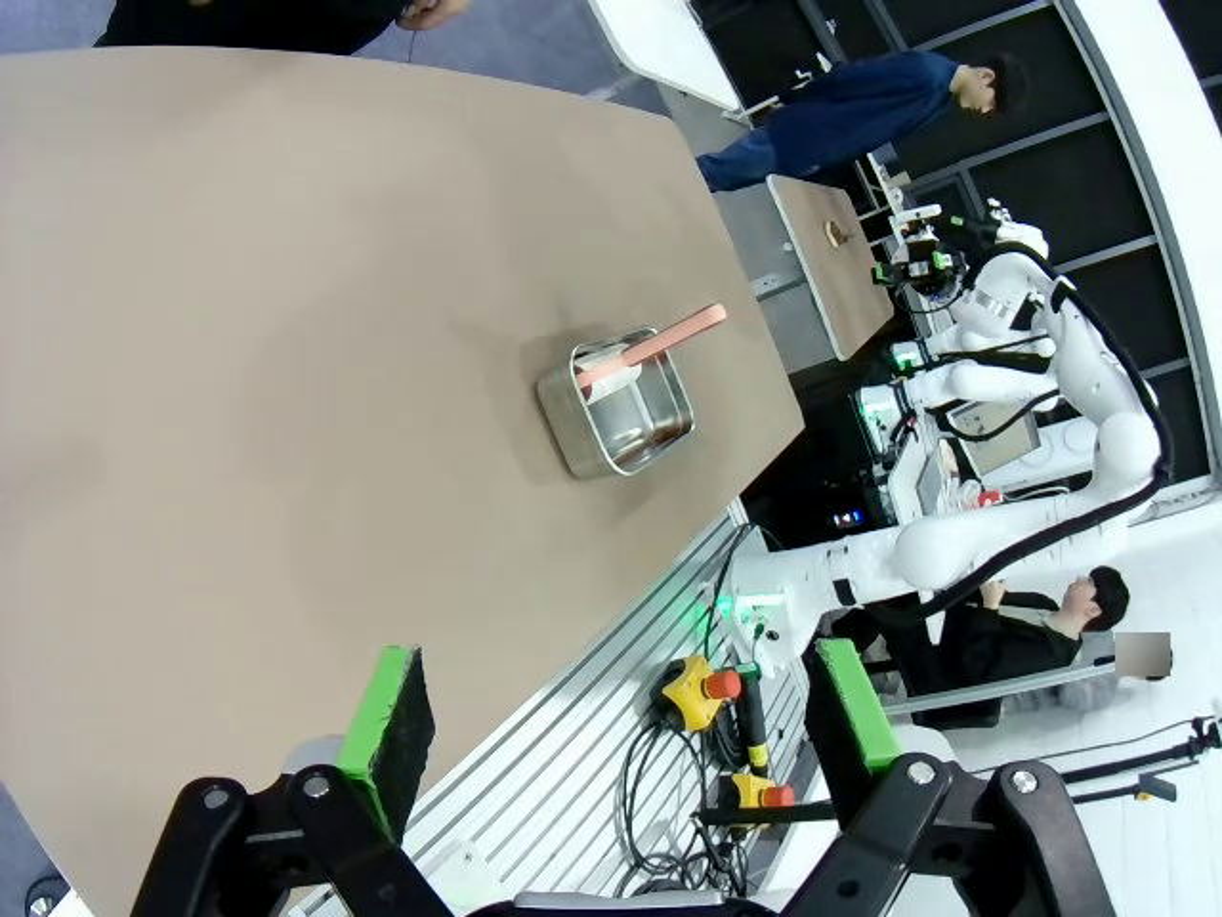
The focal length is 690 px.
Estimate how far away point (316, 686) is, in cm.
39.6
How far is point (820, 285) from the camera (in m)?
1.99
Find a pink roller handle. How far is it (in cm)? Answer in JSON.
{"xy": [711, 316], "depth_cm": 59.3}
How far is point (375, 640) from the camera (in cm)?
44.0
